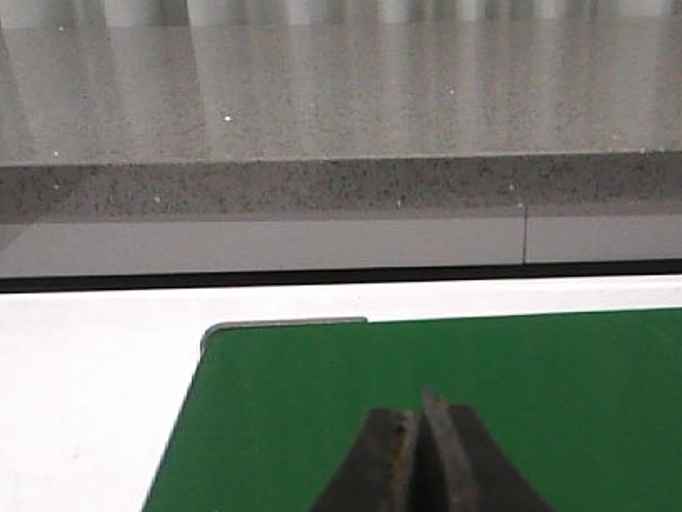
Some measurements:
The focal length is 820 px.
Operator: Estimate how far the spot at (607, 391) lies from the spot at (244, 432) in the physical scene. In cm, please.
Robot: 14.8
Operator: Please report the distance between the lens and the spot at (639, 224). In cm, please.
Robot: 56.3
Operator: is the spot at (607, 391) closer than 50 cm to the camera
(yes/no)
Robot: yes
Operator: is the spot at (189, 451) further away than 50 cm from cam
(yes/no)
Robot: no
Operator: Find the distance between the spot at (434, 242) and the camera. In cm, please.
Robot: 58.3
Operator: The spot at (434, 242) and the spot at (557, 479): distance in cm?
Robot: 31.4
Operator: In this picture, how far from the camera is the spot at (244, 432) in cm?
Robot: 32.4
